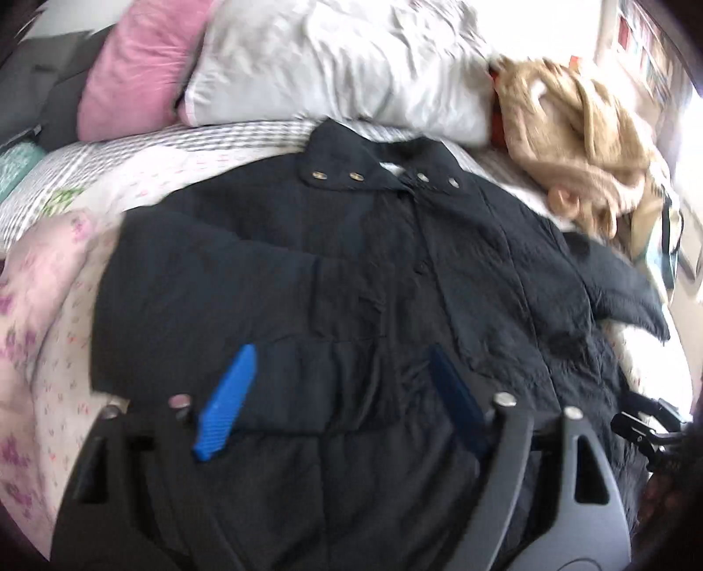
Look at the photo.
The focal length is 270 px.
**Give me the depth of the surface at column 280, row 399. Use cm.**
19.9

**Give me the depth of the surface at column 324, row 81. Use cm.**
45.0

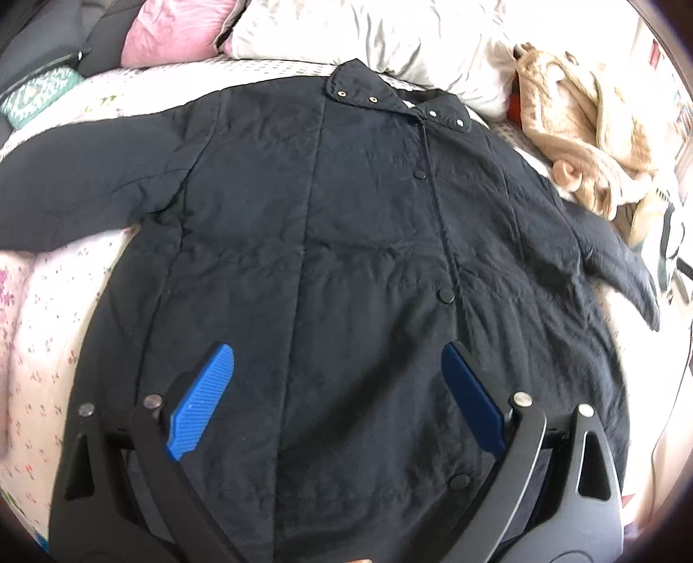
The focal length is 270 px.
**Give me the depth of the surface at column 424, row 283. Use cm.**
22.8

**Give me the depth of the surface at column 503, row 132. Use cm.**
54.4

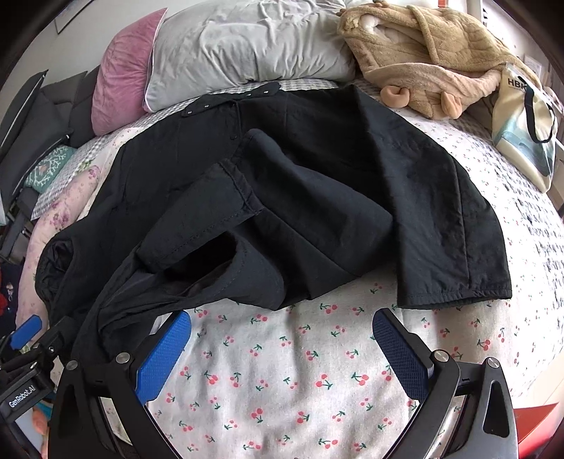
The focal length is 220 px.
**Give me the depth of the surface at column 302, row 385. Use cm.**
16.4

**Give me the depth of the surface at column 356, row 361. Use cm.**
16.7

